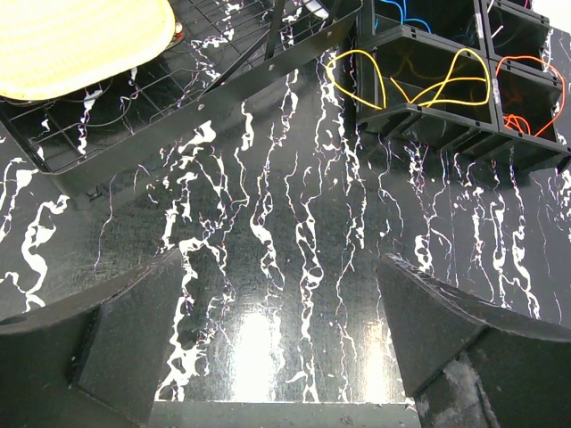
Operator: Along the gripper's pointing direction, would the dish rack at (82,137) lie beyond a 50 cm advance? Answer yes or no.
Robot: no
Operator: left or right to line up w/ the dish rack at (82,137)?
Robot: left
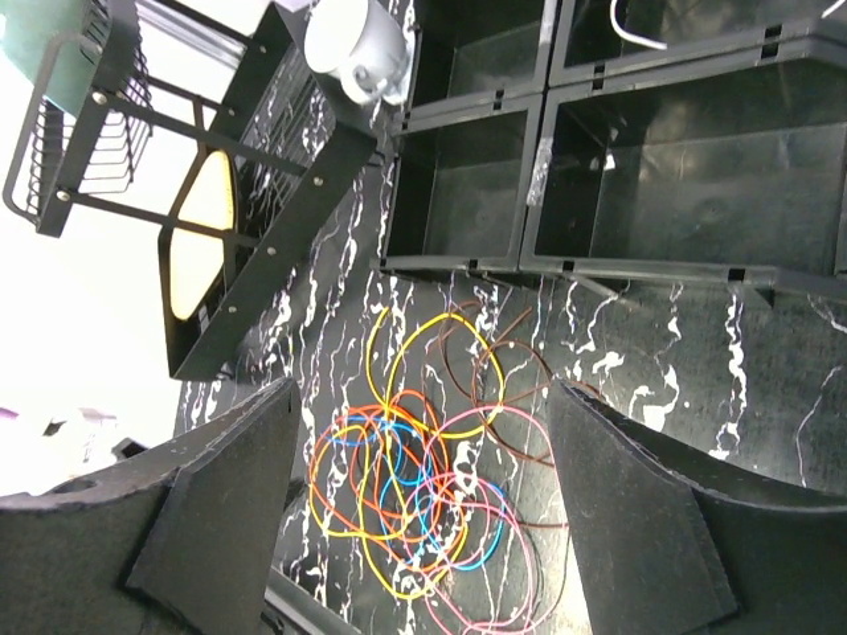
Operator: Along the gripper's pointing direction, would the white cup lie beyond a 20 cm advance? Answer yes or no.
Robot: yes
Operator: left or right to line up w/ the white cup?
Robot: left
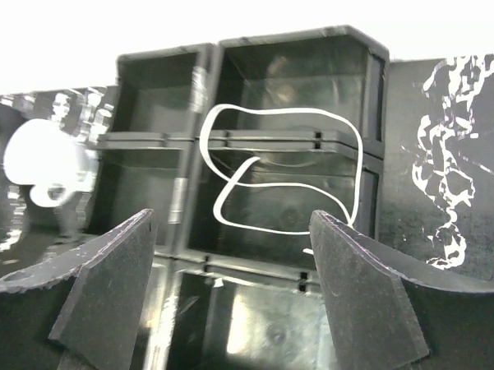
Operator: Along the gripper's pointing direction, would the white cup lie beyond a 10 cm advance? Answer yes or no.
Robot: yes
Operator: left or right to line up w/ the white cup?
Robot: left
